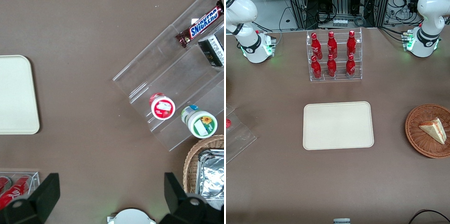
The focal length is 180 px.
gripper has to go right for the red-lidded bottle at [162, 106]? Yes
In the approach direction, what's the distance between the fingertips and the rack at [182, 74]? 13.6in
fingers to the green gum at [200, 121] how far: 10.3in
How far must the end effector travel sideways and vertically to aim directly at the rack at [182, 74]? 6.5in right, then 4.4in up
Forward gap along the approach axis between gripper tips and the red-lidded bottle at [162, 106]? 10.6in
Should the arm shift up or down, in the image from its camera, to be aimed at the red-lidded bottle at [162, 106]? Up
